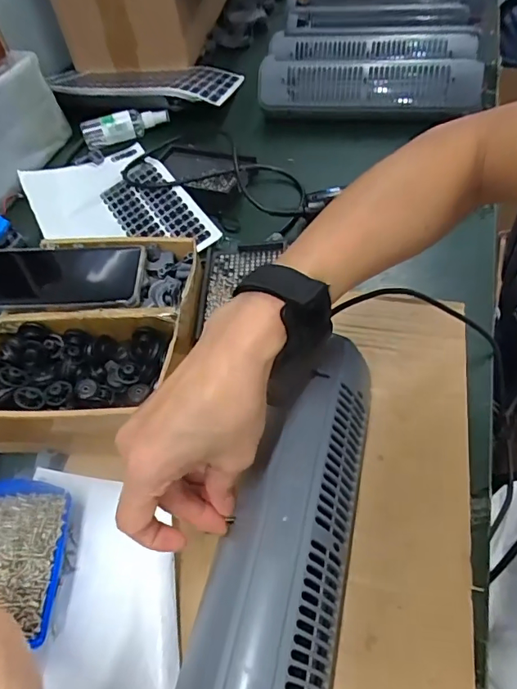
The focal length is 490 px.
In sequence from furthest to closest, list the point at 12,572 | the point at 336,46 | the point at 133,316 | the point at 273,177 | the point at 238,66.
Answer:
1. the point at 238,66
2. the point at 336,46
3. the point at 273,177
4. the point at 133,316
5. the point at 12,572

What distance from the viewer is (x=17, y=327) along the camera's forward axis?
1.440ft

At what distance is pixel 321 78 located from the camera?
0.716 meters

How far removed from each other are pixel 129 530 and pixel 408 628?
19.5cm

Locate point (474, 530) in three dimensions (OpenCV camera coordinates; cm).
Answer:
(15.5, 13.4, 35.1)

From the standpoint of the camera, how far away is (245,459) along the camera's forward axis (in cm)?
28.1

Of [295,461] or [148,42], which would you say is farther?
[148,42]

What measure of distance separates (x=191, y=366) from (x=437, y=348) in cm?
27.9

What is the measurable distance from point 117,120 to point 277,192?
29.0cm

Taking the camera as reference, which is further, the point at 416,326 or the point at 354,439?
the point at 416,326

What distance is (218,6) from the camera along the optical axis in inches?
36.14

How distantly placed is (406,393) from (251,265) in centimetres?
21.3

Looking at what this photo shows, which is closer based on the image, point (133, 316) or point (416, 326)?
point (133, 316)

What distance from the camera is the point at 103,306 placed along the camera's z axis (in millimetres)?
439

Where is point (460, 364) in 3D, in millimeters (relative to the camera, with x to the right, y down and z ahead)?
(185, 18, 445)

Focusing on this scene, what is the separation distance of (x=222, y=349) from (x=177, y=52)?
0.780m

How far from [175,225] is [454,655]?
504 mm

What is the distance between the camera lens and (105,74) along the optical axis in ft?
2.812

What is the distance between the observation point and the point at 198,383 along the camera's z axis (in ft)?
0.870

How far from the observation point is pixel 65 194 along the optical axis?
67.4cm

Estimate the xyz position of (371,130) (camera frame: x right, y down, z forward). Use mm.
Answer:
(164, -310, 706)

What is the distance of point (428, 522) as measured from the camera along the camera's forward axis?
1.165 ft

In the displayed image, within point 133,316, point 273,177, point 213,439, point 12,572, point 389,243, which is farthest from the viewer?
point 273,177
